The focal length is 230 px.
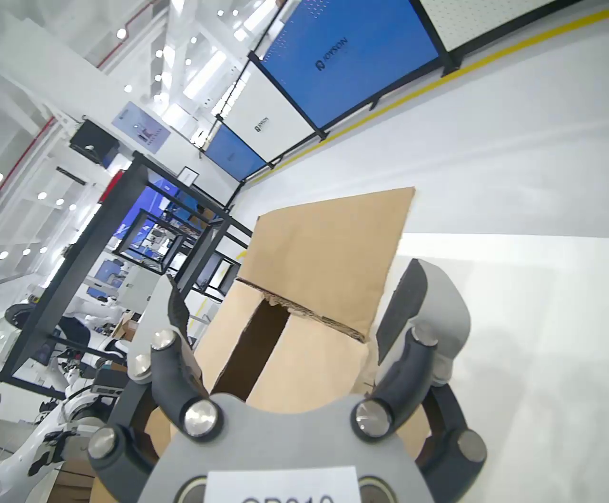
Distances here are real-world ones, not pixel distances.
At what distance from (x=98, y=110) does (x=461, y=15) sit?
11.896 ft

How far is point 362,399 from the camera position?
0.205 ft

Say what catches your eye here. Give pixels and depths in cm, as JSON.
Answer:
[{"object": "box", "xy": [323, 266], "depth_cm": 22.2}]

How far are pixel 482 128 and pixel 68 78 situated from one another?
404.3 centimetres

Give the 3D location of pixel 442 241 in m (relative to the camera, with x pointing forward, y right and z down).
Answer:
(0.328, 0.203, -0.014)

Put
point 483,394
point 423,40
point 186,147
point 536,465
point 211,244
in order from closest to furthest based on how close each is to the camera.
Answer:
point 536,465, point 483,394, point 211,244, point 423,40, point 186,147

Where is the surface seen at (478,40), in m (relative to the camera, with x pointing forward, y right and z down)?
(1.412, 1.217, -1.460)

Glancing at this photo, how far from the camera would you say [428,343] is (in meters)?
0.07

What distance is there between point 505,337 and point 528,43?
6.680 ft

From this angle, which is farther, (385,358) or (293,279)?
(293,279)

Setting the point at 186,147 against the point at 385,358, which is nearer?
the point at 385,358

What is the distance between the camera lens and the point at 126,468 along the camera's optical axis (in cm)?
5.2

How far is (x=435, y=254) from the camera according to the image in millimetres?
327

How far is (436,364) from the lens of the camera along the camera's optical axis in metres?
0.07

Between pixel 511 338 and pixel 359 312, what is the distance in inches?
7.07

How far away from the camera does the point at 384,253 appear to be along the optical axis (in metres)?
0.17

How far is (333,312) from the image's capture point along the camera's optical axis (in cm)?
18.9

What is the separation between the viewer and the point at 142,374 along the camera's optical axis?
0.236ft
